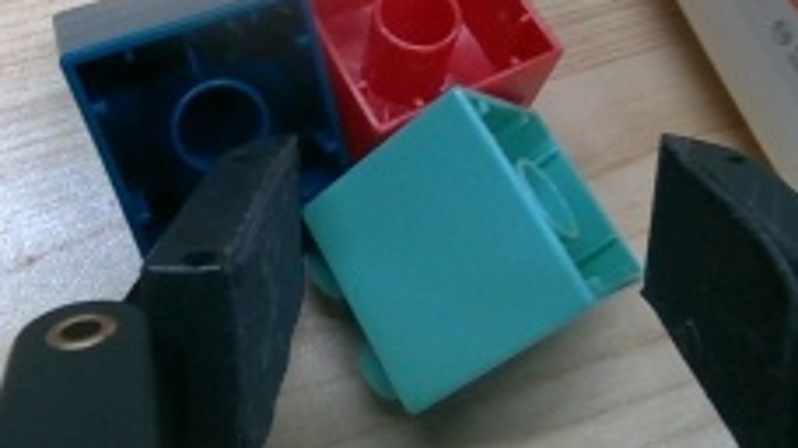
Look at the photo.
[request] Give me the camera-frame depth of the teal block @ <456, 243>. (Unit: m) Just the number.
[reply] 0.092
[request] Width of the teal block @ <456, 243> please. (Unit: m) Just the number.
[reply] 0.033
